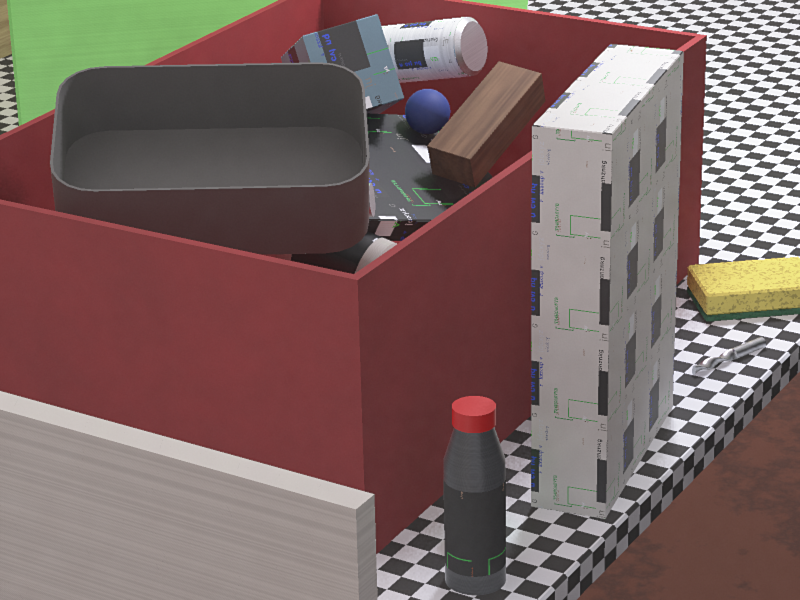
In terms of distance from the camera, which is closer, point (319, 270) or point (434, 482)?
point (319, 270)

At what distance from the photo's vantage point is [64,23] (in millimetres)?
2253

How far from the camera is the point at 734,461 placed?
3064 millimetres

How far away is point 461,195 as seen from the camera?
1934 mm

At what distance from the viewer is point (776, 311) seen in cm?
197.6

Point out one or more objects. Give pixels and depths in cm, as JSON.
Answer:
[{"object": "sponge", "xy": [745, 288], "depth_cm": 197.0}, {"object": "ball", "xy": [427, 111], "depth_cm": 197.2}]

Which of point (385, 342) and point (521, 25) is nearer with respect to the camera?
point (385, 342)

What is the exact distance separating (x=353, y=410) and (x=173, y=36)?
31.94 inches

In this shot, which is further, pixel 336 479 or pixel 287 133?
pixel 287 133

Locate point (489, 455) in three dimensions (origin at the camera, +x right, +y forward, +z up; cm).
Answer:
(6.0, 153.3, -10.5)

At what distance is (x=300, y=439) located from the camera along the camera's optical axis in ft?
5.25

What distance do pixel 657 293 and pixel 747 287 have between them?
0.27m

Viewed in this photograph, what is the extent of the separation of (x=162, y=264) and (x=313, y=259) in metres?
0.25

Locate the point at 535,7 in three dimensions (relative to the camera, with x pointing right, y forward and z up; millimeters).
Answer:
(169, 2830, 365)

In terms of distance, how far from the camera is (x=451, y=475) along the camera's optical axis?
1.54 m

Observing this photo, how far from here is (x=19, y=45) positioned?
2.25m

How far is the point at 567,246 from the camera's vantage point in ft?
5.20

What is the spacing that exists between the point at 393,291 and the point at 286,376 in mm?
97
